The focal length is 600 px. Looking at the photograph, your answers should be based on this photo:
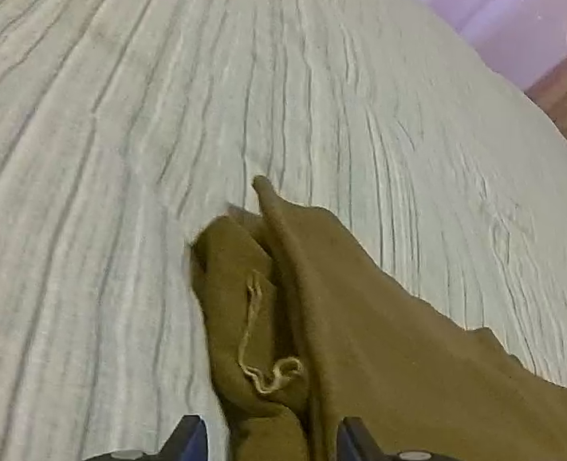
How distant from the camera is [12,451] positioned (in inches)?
6.34

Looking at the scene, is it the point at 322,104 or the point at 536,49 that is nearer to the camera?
the point at 322,104

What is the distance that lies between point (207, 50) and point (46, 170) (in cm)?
21.1

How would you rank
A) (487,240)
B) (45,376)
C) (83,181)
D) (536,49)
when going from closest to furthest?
(45,376) < (83,181) < (487,240) < (536,49)

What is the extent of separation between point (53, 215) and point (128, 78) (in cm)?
12.9

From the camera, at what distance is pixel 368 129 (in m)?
0.53

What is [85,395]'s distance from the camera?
0.19 meters

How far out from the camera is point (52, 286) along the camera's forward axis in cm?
21.3

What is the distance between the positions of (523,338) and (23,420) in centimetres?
42.7

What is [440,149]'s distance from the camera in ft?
2.07

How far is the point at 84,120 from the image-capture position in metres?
0.29

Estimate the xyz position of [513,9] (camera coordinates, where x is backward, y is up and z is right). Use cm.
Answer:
(-132.9, 56.1, 56.0)

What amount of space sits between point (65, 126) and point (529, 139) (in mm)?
950

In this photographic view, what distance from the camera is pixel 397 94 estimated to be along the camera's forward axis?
25.75 inches

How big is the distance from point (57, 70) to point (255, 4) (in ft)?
0.99

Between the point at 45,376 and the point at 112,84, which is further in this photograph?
the point at 112,84

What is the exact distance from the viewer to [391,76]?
67.9cm

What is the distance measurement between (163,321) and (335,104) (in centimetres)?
32.1

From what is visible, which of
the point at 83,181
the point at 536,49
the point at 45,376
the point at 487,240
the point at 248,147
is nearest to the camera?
the point at 45,376

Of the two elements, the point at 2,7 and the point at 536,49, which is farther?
the point at 536,49

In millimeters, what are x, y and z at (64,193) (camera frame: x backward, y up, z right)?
(-247, 18, -95)

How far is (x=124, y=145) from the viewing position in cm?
29.5

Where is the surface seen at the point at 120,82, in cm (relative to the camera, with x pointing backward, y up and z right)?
(-32.8, 8.7, -9.3)
